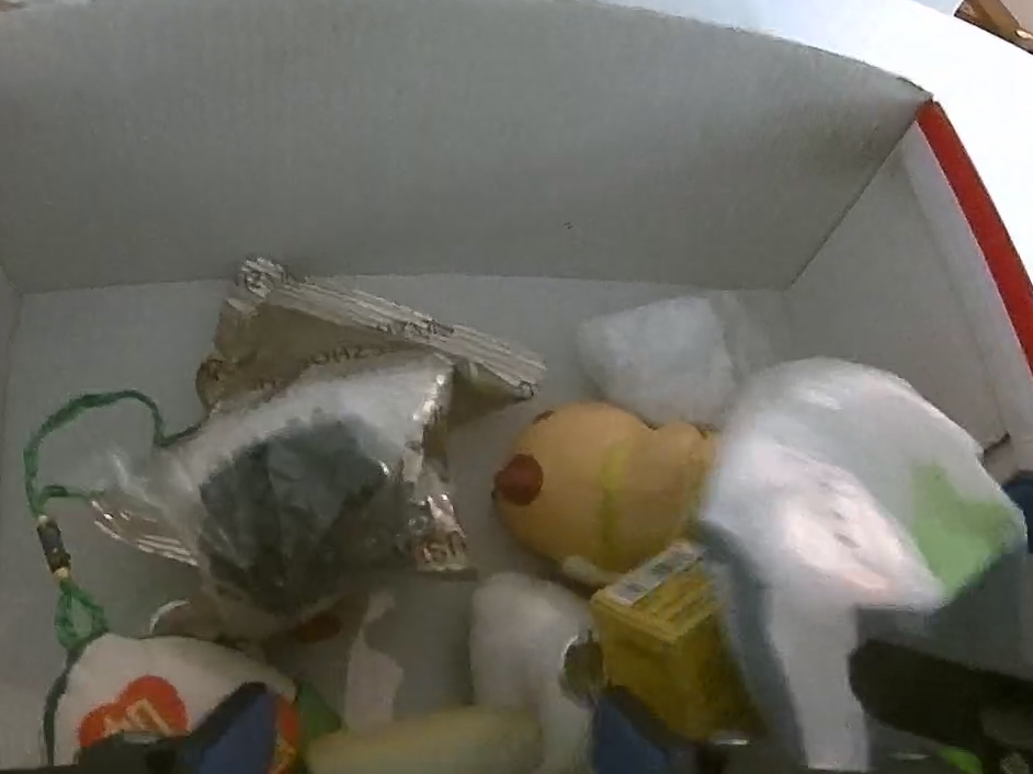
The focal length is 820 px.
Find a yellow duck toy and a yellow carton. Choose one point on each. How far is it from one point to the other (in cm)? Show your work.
Yellow duck toy: at (601, 478), depth ≈ 19.2 cm
Yellow carton: at (661, 632), depth ≈ 16.5 cm
Offset across the image ≈ 3.4 cm
Depth offset = 19.2 − 16.5 = 2.7 cm
Straight-line distance = √(offset across the image² + depth offset²) = √(3.4² + 2.7²) = 4.3 cm
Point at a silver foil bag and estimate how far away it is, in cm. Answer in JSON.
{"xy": [338, 434], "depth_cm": 16.6}
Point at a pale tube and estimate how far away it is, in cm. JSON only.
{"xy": [426, 747], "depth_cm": 16.8}
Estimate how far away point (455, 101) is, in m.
0.187
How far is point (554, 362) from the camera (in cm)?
24.5
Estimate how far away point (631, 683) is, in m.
0.178
